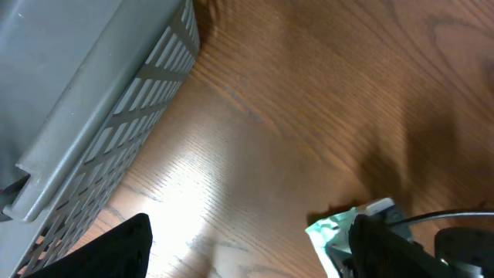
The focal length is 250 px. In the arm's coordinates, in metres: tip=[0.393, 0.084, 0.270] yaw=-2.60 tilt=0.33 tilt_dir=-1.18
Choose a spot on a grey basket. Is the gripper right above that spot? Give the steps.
Grey basket: at (131, 62)
Where the gripper would land: (239, 136)
Error right in the picture ~ -0.051 m
Error up in the picture ~ 0.066 m
Picture right, in the arm's axes = (cos(yaw), sin(yaw)) = (cos(-2.60), sin(-2.60)) = (-0.857, -0.516)
Picture up, in the arm's axes = (-sin(yaw), cos(yaw)) = (0.516, -0.857)
Move = error right * picture right + error up * picture up = -0.051 * (-0.857, -0.516) + 0.066 * (0.516, -0.857) = (0.078, -0.030) m
Target = tip + move = (0.393, 0.084) + (0.078, -0.030) = (0.471, 0.054) m
Distance to move = sqrt(0.078**2 + (-0.030)**2) = 0.084 m
Lined up (within 0.02 m)? 0.084 >= 0.02, so no
